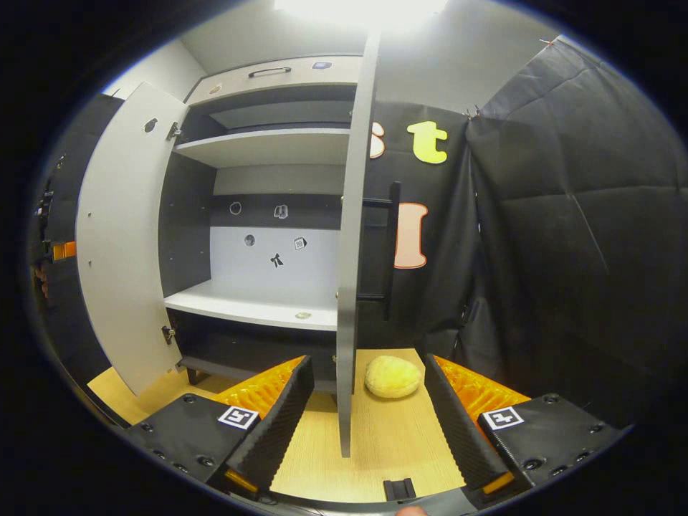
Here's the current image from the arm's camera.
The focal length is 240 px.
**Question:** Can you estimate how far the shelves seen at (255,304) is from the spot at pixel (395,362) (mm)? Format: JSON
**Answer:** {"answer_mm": 421}

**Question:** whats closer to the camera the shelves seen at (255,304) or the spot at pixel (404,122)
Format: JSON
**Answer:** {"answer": "shelves seen at (255,304)"}

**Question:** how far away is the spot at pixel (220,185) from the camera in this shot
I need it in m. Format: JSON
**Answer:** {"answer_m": 0.606}

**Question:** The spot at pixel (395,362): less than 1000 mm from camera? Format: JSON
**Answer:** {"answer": true}

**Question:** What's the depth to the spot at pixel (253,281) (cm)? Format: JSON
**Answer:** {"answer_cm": 65.1}

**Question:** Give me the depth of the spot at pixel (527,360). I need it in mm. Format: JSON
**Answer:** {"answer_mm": 472}

